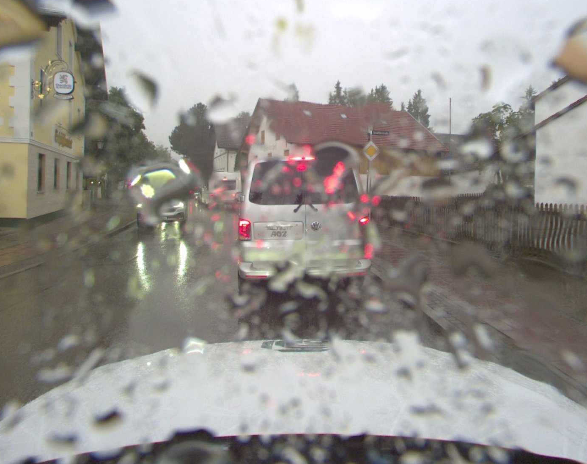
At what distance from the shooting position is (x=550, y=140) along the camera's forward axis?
1977 centimetres

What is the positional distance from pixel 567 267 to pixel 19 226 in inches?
573

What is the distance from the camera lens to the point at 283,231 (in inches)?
213

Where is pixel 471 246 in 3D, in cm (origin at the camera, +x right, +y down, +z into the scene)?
(386, 29, 905)

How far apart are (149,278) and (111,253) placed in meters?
3.33

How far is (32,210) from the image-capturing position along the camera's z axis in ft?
44.5

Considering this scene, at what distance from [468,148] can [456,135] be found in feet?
3.46

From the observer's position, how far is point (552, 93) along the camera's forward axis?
23.1 metres

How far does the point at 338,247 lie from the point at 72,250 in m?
8.02

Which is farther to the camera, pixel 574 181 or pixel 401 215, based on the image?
pixel 574 181

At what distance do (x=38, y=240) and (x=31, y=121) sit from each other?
4.15 metres

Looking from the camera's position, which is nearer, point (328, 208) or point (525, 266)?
point (328, 208)

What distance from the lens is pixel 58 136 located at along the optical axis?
17.0 meters

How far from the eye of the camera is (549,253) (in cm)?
671

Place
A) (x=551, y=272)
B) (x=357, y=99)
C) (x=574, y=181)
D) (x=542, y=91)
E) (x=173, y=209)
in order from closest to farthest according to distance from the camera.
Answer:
(x=551, y=272) → (x=357, y=99) → (x=173, y=209) → (x=574, y=181) → (x=542, y=91)

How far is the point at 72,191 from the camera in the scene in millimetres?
20340

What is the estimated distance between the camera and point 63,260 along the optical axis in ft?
29.9

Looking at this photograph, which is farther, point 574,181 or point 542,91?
point 542,91

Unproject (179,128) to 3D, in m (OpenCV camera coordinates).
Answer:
(-21.27, -19.13, 74.52)

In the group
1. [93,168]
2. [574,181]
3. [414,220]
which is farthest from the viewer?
[93,168]

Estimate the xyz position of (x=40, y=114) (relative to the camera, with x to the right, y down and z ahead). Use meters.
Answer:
(-8.97, -4.09, 14.01)

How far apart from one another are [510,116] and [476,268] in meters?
23.9

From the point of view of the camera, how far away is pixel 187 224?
55.0 ft
